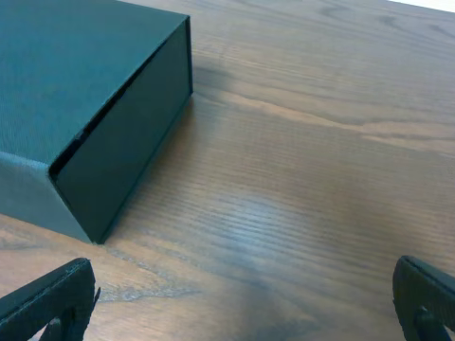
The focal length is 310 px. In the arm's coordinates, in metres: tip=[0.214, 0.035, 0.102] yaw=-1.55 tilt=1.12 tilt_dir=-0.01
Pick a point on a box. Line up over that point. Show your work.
Box: at (114, 142)
Going straight down, the gripper lands: below the picture
Offset right in the picture: about -0.078 m
Offset up in the picture: about 0.104 m
Picture right, in the arm's axes = (cos(yaw), sin(yaw)) = (cos(-1.55), sin(-1.55)) = (0.021, -1.000)
Picture up, in the arm's axes = (-sin(yaw), cos(yaw)) = (1.000, 0.021)
Move = offset right * picture right + offset up * picture up = -0.078 * (0.021, -1.000) + 0.104 * (1.000, 0.021) = (0.102, 0.080) m
Goal = tip + move = (0.214, 0.035) + (0.102, 0.080) = (0.316, 0.115) m
Length of the move = sqrt(0.102^2 + 0.080^2) = 0.130 m
Lined up before the move (within 0.02 m)? 0.130 >= 0.02, so no
